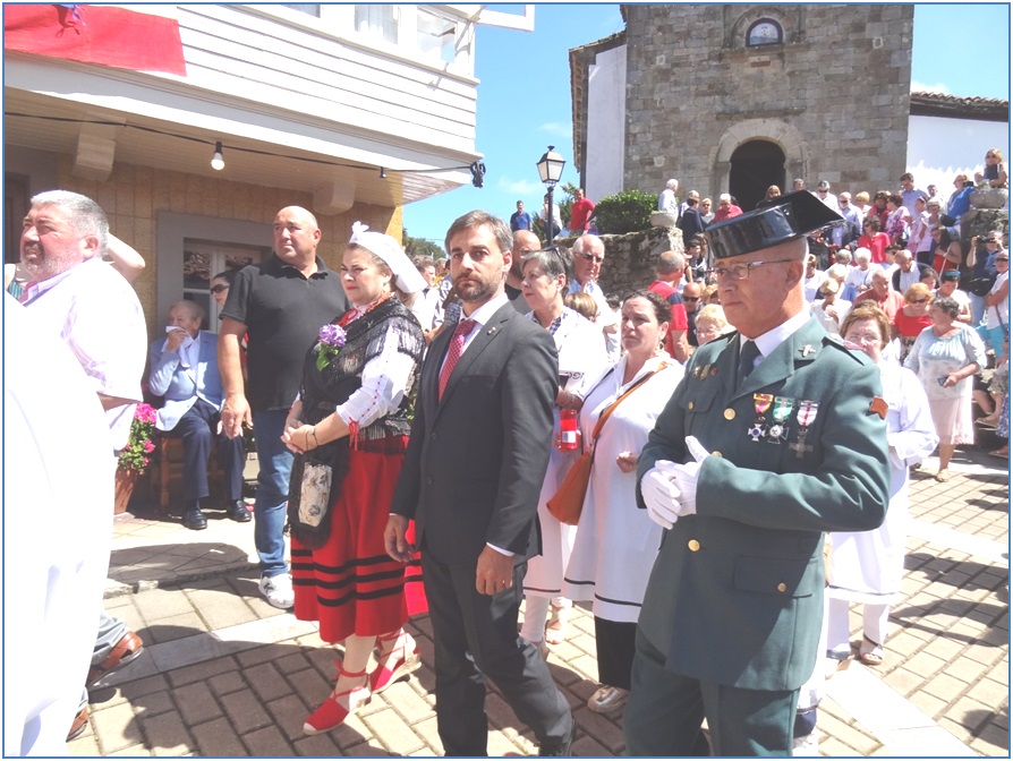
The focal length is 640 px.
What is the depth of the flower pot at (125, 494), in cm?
534.8
